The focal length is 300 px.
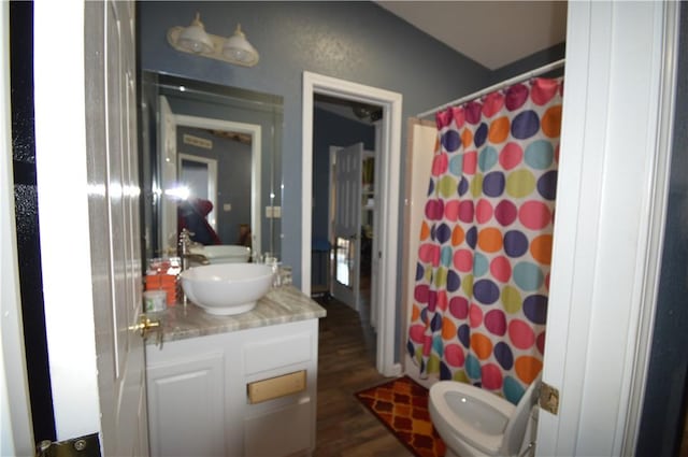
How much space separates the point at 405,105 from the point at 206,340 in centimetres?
199

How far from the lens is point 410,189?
88.7 inches

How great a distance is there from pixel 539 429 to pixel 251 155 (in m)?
1.78

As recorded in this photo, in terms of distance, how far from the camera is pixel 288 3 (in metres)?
1.76

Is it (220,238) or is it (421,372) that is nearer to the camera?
(220,238)

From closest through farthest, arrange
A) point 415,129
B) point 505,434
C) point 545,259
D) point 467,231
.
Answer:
point 505,434
point 545,259
point 467,231
point 415,129

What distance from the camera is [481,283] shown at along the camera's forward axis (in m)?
1.77

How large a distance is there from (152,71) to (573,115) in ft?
5.87

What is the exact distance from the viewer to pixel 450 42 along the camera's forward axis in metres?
2.31

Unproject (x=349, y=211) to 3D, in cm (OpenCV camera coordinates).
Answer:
(8, -22, 384)

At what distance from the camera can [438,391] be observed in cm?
143

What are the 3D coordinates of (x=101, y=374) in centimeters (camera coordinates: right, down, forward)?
(-32, 19, 39)

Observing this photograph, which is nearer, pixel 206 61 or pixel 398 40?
pixel 206 61

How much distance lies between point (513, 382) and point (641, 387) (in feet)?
4.48

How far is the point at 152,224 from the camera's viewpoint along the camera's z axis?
1557 mm

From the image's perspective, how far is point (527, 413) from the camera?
40.6 inches

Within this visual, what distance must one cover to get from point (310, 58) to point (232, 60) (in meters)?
0.48

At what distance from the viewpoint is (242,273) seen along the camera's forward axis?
1.54 metres

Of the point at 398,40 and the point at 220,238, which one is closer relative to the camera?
the point at 220,238

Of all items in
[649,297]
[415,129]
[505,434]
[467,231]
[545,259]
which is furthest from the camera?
[415,129]

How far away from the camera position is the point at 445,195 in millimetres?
1999

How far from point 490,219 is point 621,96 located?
1327 millimetres

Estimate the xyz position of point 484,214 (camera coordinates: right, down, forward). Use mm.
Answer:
(832, -83, 1754)
